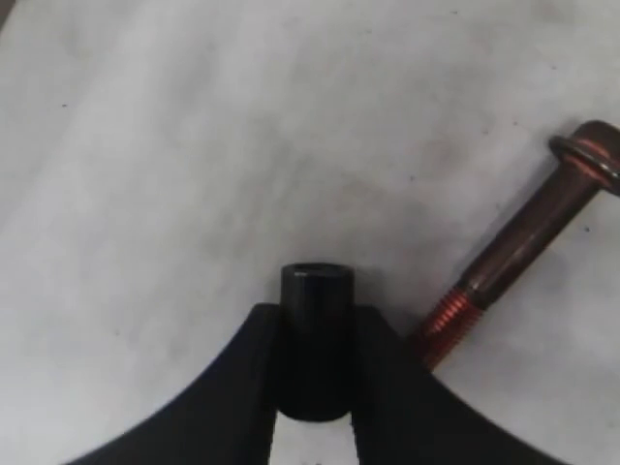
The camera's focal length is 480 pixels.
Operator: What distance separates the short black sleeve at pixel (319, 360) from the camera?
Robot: 10.3 cm
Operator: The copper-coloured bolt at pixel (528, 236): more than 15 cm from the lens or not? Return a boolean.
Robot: false
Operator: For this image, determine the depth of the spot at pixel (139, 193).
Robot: 12.5 cm
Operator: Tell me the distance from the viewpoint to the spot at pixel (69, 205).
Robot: 12.6 cm
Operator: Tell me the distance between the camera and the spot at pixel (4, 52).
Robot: 12.6 cm
